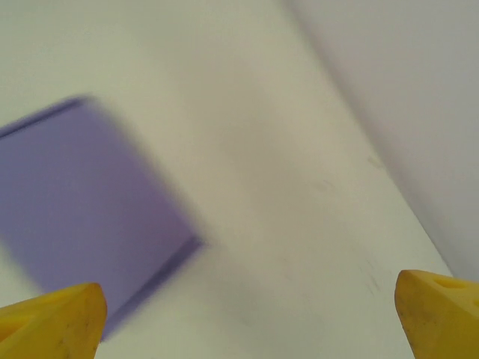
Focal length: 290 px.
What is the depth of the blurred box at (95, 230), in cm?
23.3
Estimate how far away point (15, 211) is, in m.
0.21
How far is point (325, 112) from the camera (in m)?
0.45
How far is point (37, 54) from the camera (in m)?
0.25
